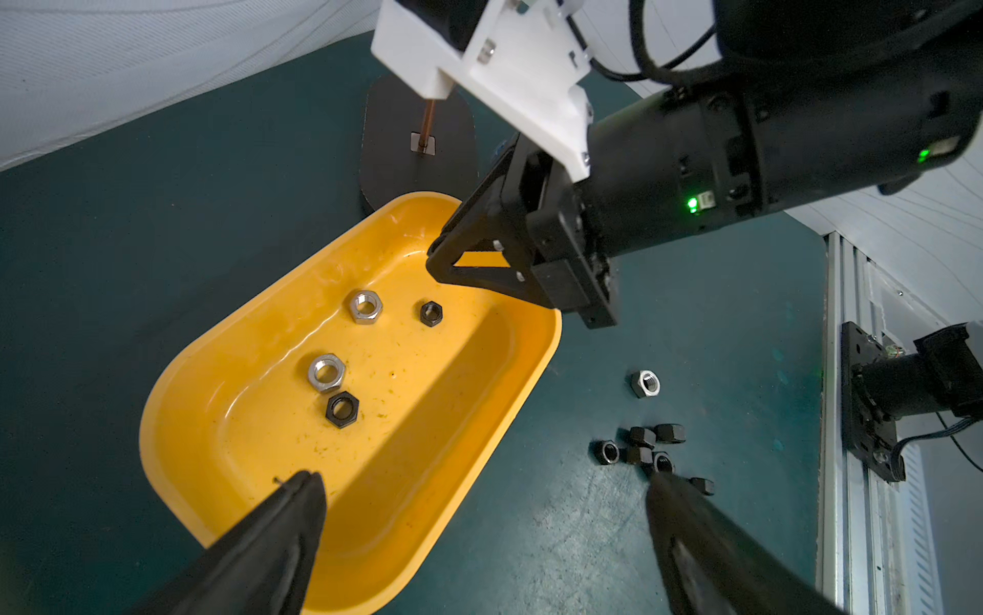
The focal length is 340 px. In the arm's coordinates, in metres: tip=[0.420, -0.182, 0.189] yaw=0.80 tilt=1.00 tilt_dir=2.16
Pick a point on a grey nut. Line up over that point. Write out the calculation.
Grey nut: at (646, 385)
Spot straight below the gripper: (409, 496)
Error right in the image ≈ 0.229 m
Error up in the image ≈ 0.091 m
Image right, in the arm's axes = (cos(yaw), sin(yaw)) = (cos(0.80), sin(0.80)) = (0.697, 0.717)
Image up, in the arm's axes = (-sin(yaw), cos(yaw)) = (-0.717, 0.697)
Move = error right · image right + error up · image up = 0.229 · (0.697, 0.717) + 0.091 · (-0.717, 0.697) = (0.094, 0.228) m
Target = tip + move = (0.420, -0.182) + (0.094, 0.228) = (0.514, 0.046) m
Length of the move = √(0.094² + 0.228²) = 0.247 m
Lined up already (within 0.02 m)? 0.247 ≥ 0.02, so no
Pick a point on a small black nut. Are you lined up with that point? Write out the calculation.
Small black nut: at (670, 432)
Spot straight below the gripper: (409, 496)
Error right in the image ≈ 0.226 m
Error up in the image ≈ 0.047 m
Image right, in the arm's axes = (cos(yaw), sin(yaw)) = (cos(0.80), sin(0.80)) = (0.697, 0.717)
Image up, in the arm's axes = (-sin(yaw), cos(yaw)) = (-0.717, 0.697)
Move = error right · image right + error up · image up = 0.226 · (0.697, 0.717) + 0.047 · (-0.717, 0.697) = (0.124, 0.195) m
Target = tip + move = (0.420, -0.182) + (0.124, 0.195) = (0.544, 0.013) m
Length of the move = √(0.124² + 0.195²) = 0.231 m
Lined up (within 0.02 m)? 0.231 ≥ 0.02, so no
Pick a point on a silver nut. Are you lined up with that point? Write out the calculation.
Silver nut: at (366, 304)
Spot straight below the gripper: (409, 496)
Error right in the image ≈ -0.048 m
Error up in the image ≈ 0.132 m
Image right, in the arm's axes = (cos(yaw), sin(yaw)) = (cos(0.80), sin(0.80)) = (0.697, 0.717)
Image up, in the arm's axes = (-sin(yaw), cos(yaw)) = (-0.717, 0.697)
Move = error right · image right + error up · image up = -0.048 · (0.697, 0.717) + 0.132 · (-0.717, 0.697) = (-0.128, 0.058) m
Target = tip + move = (0.420, -0.182) + (-0.128, 0.058) = (0.292, -0.124) m
Length of the move = √((-0.128)² + 0.058²) = 0.141 m
Lined up (within 0.02 m)? 0.141 ≥ 0.02, so no
